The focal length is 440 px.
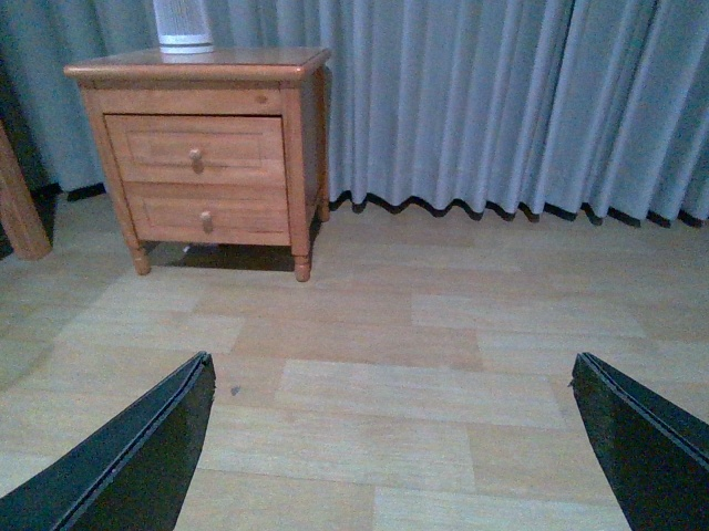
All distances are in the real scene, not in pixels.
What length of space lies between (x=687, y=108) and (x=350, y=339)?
104.9 centimetres

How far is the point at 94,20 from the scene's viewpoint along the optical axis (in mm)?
1171

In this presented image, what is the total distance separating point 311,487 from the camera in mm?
637

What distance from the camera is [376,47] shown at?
1.155 m

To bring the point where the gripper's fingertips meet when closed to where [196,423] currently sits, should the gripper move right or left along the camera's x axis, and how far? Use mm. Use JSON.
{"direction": "left", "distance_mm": 41}

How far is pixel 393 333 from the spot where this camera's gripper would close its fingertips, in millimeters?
858

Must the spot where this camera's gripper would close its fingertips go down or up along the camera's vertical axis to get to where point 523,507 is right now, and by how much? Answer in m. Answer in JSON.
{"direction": "down", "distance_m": 0.308}

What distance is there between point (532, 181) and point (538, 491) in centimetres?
95.4

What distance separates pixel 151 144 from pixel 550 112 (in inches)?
40.03

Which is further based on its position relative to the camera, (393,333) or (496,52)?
(496,52)

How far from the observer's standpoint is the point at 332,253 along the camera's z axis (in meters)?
1.233

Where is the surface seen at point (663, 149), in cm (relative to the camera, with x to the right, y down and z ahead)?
(83.1, -32.7, 117.7)

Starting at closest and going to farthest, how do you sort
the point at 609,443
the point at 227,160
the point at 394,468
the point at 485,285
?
the point at 609,443
the point at 394,468
the point at 227,160
the point at 485,285

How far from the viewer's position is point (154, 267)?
45.91 inches

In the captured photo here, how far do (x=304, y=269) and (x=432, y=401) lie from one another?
0.451 metres

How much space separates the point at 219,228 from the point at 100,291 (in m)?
0.360

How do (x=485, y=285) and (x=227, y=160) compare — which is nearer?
(x=227, y=160)

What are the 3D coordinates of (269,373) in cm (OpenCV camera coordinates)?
(-16.3, 19.7, 84.4)

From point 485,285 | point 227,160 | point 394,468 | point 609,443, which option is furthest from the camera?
point 485,285

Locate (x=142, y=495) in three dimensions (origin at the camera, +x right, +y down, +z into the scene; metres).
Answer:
(-0.036, 0.038, 0.073)

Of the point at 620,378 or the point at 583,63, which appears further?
the point at 583,63

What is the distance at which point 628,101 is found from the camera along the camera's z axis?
1.158 metres

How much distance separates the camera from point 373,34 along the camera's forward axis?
113.8cm

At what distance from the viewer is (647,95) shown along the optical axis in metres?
1.149

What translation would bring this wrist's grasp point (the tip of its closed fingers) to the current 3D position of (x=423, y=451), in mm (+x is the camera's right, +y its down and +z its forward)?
(100, 263, 591)

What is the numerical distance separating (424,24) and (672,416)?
123.9 centimetres

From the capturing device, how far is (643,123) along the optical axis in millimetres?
1190
